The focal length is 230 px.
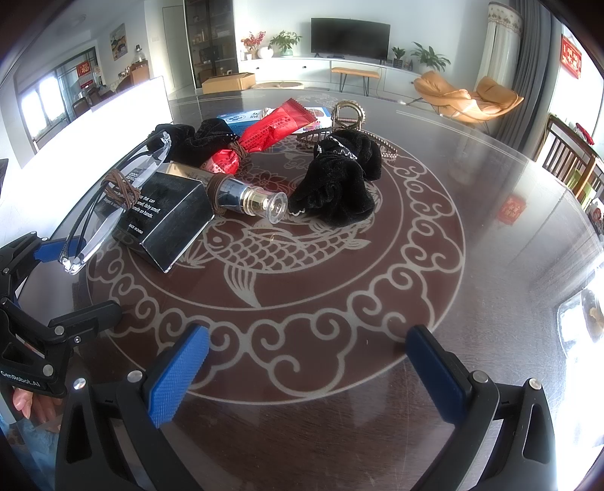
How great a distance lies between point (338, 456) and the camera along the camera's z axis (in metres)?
0.075

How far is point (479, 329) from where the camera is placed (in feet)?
0.355

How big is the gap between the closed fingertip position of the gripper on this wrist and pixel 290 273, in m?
0.030

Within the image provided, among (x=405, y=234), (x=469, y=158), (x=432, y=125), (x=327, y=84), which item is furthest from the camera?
(x=327, y=84)

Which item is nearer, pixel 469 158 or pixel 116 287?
pixel 116 287

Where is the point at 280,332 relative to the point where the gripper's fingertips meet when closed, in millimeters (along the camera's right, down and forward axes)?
(-14, 0, -17)

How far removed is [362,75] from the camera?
1683 mm

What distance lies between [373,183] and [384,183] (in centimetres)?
1.1

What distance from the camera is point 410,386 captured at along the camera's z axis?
9.4 centimetres

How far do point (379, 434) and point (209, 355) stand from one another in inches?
3.63

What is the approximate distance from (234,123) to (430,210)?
0.737 ft

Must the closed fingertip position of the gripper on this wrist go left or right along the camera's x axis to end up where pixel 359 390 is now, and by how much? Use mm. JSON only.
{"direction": "right", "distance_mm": 24}

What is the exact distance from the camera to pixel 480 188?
19.5cm

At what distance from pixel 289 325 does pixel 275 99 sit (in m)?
0.409

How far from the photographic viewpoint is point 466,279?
5.08 inches

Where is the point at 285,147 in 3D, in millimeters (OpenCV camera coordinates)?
(-21, -117, 222)

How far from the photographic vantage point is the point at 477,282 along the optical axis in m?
0.127

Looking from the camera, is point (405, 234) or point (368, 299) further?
point (405, 234)

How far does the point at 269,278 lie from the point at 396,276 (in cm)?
7.5

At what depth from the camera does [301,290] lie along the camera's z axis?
0.127 meters

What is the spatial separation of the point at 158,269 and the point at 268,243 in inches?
3.10

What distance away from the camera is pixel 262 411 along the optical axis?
8.9 centimetres

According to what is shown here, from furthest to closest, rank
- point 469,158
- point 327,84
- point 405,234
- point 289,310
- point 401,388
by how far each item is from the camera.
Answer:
point 327,84, point 469,158, point 405,234, point 289,310, point 401,388

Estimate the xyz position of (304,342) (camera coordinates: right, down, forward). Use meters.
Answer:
(-0.001, 0.041, 0.110)

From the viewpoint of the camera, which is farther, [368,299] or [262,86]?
[262,86]

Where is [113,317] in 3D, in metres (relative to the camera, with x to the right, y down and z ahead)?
(-0.121, 0.036, 0.105)

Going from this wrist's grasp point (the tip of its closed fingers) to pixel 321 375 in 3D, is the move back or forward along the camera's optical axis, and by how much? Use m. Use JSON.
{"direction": "back", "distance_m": 0.030}
